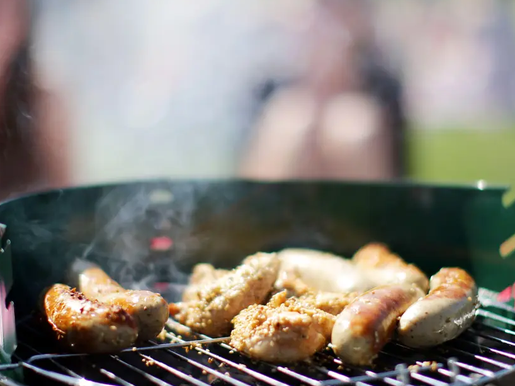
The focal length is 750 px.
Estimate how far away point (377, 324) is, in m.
2.21
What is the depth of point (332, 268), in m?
2.87
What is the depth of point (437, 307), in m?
2.37
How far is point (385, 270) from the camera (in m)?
2.86
